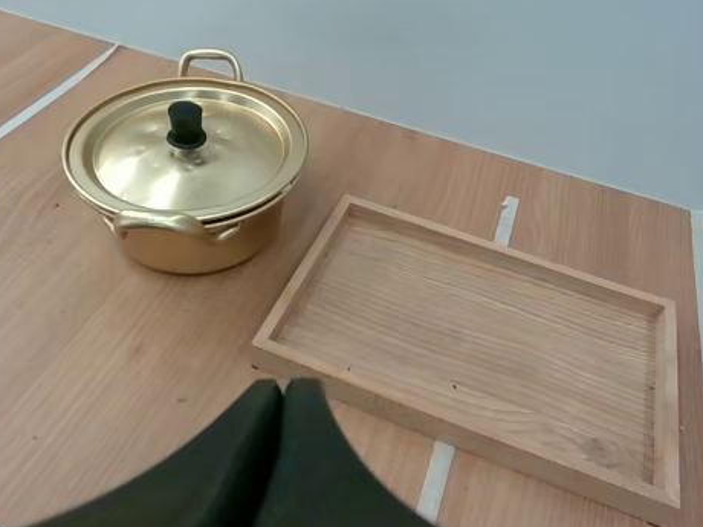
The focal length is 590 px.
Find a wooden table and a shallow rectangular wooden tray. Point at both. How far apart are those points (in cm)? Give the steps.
Wooden table: pixel (16, 316), depth ≈ 39.5 cm
Shallow rectangular wooden tray: pixel (472, 333), depth ≈ 41.0 cm
Offset across the image ≈ 30.9 cm
Depth offset = 41.0 - 39.5 = 1.5 cm
Distance = √(offset across the image² + depth offset²) = √(30.9² + 1.5²) = 30.9 cm
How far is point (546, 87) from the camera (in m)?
0.512
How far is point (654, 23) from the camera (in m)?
0.448
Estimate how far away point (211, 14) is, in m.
0.583
